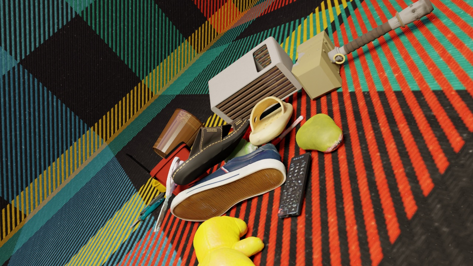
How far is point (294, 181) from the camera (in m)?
0.645
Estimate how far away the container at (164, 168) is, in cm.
88.6
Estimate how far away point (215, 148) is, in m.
0.760
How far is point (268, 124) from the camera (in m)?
0.800
